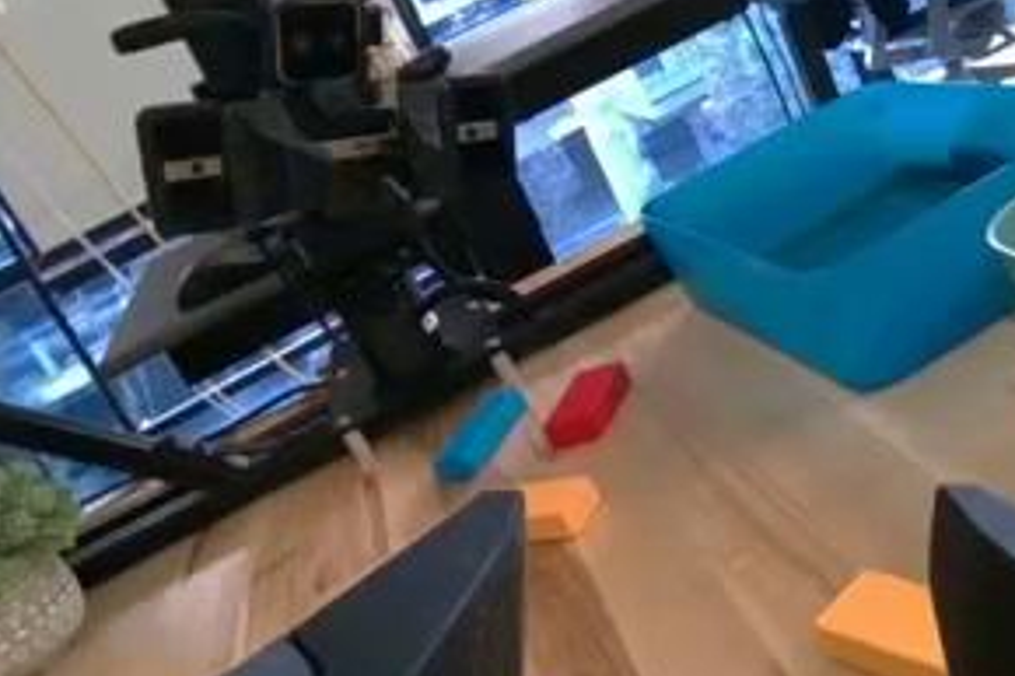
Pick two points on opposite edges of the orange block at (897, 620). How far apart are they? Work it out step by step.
Real span ~ 3.1 cm
Endpoints: (879, 673), (910, 584)
Span in the image = sqrt((910 - 879)**2 + (673 - 584)**2) = 94 px
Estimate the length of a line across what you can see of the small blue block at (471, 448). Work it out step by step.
Real span ~ 6.8 cm
Endpoints: (442, 481), (516, 397)
Span in the image = sqrt((516 - 442)**2 + (481 - 397)**2) = 112 px
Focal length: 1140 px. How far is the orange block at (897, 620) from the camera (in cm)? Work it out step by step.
Depth = focal length * real span / span in the image = 1140 * 3.1 / 94 = 37.6 cm
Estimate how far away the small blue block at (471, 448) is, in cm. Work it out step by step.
Depth = focal length * real span / span in the image = 1140 * 6.8 / 112 = 69.2 cm
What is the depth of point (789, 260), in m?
0.71
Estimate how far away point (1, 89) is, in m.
2.98
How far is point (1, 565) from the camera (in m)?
0.61
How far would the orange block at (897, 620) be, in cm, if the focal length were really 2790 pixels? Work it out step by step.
Depth = focal length * real span / span in the image = 2790 * 3.1 / 94 = 92.0 cm
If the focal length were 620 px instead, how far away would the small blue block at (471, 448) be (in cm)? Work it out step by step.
Depth = focal length * real span / span in the image = 620 * 6.8 / 112 = 37.6 cm
